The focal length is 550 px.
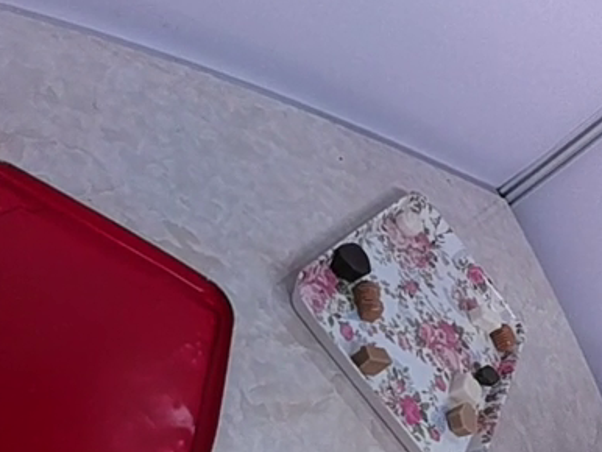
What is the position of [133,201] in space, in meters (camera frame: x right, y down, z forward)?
(-0.110, -0.017, 0.352)

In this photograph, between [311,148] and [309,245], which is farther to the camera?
[311,148]

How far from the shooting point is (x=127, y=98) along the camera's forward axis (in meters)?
0.410

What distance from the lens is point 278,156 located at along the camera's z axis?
0.499 metres

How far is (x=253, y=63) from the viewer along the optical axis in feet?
1.866

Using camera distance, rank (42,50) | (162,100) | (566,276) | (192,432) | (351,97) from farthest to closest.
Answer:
(566,276)
(351,97)
(162,100)
(42,50)
(192,432)

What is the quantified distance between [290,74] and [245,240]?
268 millimetres

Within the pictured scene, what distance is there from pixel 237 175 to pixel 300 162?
92 millimetres

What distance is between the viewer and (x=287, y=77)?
59.9cm

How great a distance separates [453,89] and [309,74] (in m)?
0.209

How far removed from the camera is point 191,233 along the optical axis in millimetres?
371

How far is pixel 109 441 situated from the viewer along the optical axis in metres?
0.244

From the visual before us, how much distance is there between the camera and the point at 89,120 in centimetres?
36.9

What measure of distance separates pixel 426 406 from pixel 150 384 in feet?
0.779

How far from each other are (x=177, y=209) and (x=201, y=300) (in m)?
0.072

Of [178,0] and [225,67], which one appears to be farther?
[225,67]

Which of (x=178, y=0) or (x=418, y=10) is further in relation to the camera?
(x=418, y=10)

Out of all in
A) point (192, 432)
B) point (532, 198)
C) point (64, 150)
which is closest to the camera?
point (192, 432)

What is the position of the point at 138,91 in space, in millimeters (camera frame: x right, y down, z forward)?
(-131, -110, 425)

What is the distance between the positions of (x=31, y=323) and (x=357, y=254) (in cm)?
27.2

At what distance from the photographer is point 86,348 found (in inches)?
10.54

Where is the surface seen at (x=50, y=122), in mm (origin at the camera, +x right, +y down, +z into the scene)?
(-169, -73, 345)

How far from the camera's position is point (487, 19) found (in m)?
0.607
